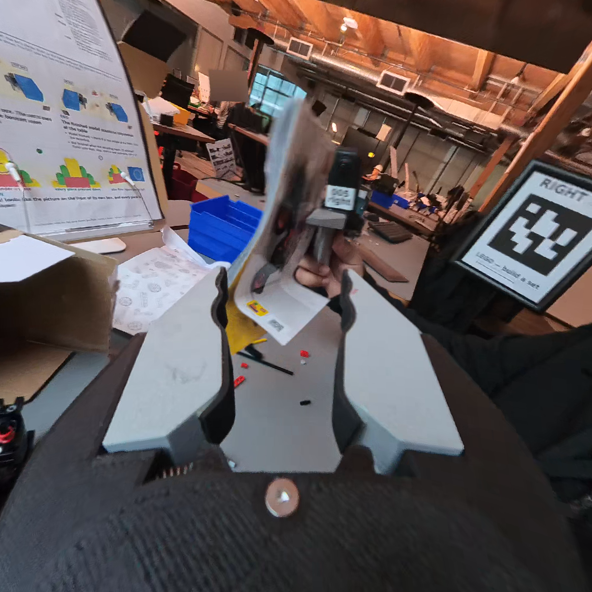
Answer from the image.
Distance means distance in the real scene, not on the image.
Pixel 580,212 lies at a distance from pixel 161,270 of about 92.6 centimetres.
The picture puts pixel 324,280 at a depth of 38.8 centimetres.
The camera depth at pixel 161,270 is 49.0 centimetres.
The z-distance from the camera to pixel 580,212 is 69.2 centimetres.
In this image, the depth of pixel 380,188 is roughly 283.8 centimetres.
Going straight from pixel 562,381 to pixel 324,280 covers 30.7 centimetres.
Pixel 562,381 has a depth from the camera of 35.7 centimetres.
